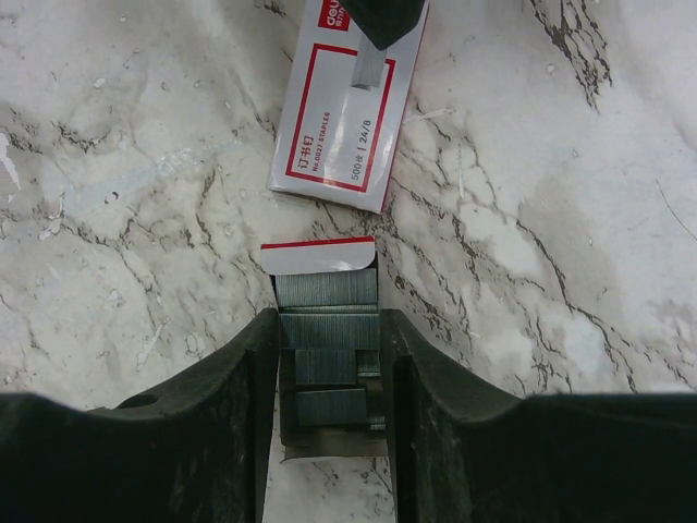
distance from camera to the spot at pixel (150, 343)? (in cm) around 15.7 cm
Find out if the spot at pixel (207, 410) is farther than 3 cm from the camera yep
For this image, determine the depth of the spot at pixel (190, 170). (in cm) around 15.1 cm
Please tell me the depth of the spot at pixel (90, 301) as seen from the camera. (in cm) around 15.7 cm
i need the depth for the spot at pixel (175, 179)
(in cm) around 15.2 cm
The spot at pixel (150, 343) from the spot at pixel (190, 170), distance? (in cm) around 6.5 cm
